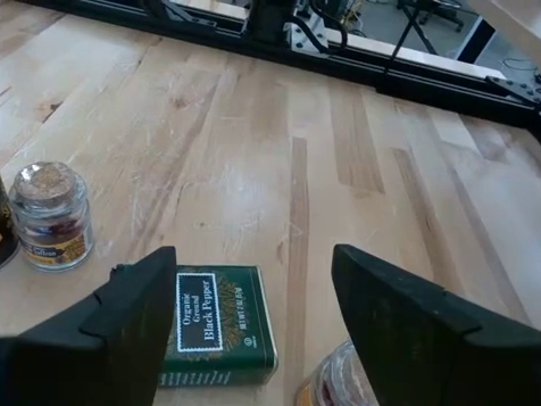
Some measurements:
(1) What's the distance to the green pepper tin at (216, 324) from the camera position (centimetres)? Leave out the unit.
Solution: 17.9
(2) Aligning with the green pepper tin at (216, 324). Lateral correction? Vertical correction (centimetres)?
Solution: left: 1.3 / down: 6.3
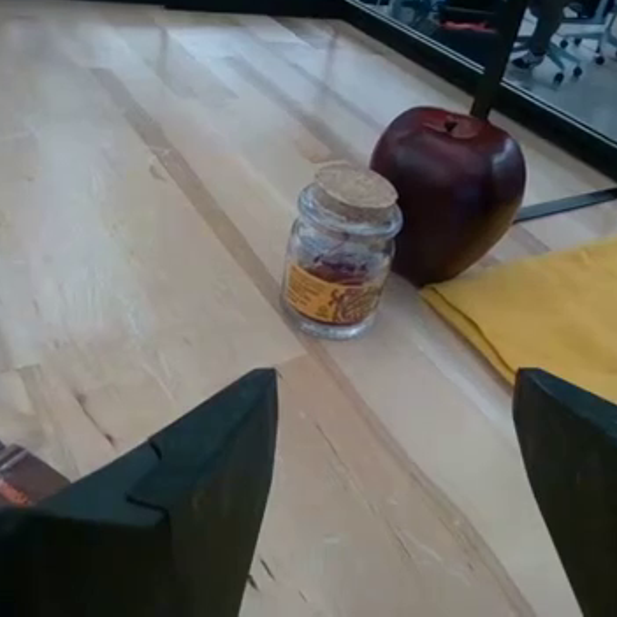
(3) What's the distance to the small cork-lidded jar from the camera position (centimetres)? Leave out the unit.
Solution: 20.5
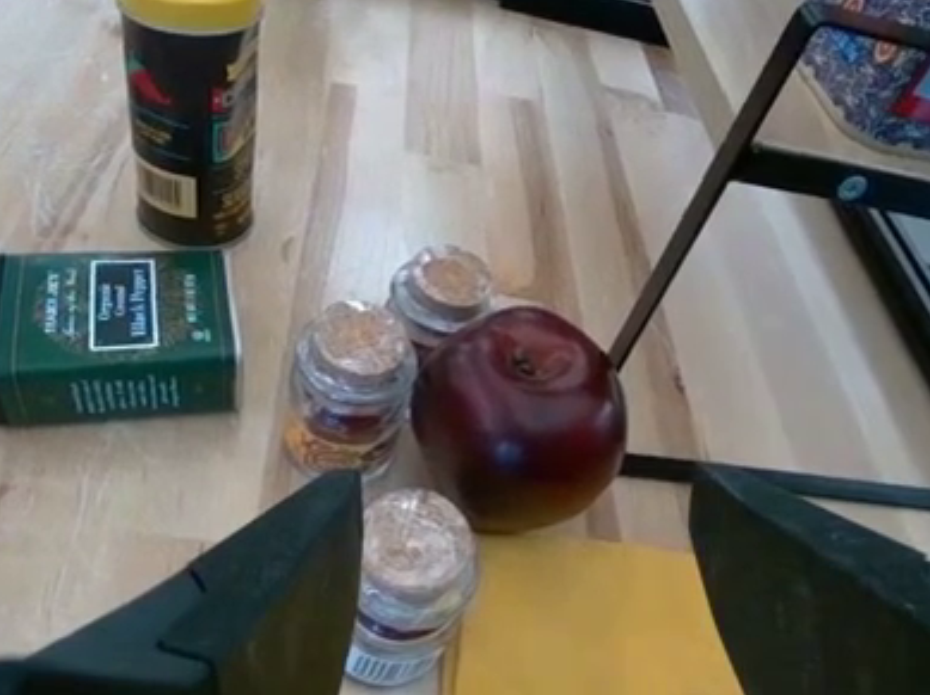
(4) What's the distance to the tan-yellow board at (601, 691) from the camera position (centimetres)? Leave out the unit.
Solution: 24.1
